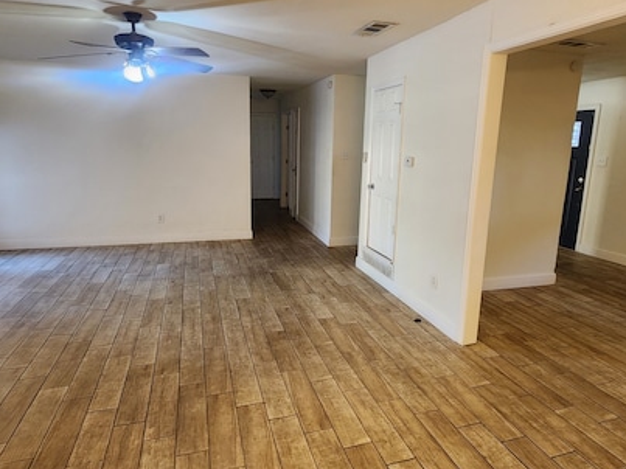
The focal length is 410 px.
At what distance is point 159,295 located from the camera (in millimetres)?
4050

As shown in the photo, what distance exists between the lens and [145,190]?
19.3 feet

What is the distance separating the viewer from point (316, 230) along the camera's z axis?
21.6 feet

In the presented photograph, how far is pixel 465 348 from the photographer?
309 cm

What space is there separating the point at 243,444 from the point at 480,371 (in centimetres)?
163

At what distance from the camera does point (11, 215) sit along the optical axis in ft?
18.0

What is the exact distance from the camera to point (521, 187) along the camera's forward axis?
4.19 metres

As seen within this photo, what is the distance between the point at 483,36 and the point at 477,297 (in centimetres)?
186

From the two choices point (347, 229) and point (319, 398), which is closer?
point (319, 398)

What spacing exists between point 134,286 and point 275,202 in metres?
5.43

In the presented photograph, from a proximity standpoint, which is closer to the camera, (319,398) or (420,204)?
(319,398)

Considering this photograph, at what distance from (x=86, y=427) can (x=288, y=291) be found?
2206mm

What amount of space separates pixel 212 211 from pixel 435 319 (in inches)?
152

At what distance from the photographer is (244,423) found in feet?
7.52

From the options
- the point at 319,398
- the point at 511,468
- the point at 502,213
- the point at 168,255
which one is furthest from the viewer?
the point at 168,255

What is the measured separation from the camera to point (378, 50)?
4.08 m

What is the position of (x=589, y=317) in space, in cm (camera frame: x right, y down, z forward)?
(246, 73, 363)

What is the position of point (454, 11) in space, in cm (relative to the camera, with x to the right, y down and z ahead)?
(101, -159, 285)

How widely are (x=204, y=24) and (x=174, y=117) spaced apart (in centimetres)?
284

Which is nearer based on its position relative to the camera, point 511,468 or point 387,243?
point 511,468

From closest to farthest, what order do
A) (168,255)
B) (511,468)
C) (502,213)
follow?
1. (511,468)
2. (502,213)
3. (168,255)

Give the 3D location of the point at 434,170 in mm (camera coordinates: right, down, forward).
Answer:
(1022, -546, 3407)

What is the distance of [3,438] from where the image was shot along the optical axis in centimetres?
218
